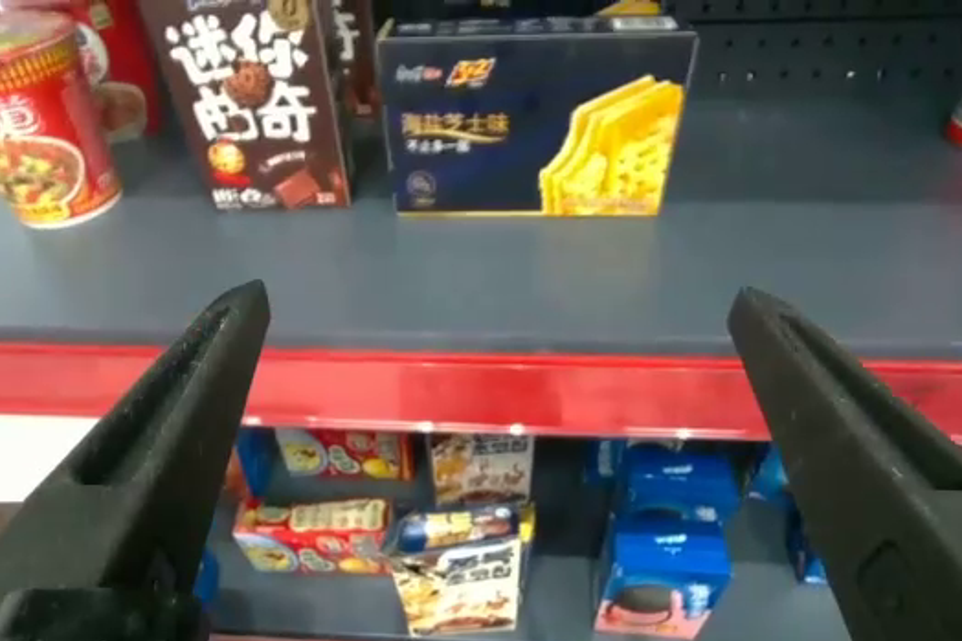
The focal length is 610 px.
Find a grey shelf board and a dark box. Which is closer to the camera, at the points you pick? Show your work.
Grey shelf board: pixel (832, 210), depth ≈ 35.3 cm
Dark box: pixel (535, 101), depth ≈ 30.2 cm
Depths: 30.2 < 35.3
Closer: dark box
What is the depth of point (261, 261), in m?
0.321
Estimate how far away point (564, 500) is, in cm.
63.7
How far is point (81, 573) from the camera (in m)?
0.065
